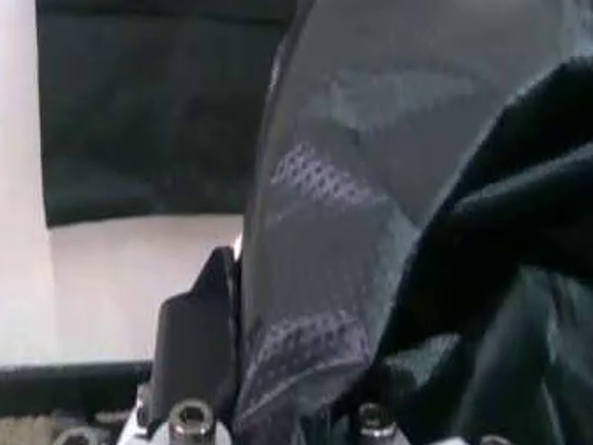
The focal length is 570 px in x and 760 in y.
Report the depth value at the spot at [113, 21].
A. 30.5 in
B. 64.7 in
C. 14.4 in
C
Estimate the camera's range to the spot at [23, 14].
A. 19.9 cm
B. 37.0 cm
B
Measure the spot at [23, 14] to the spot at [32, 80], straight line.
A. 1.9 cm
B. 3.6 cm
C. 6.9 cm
B
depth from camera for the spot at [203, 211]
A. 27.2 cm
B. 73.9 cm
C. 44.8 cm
C
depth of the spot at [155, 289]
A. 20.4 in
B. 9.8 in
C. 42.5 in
A
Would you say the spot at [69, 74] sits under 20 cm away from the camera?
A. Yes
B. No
B
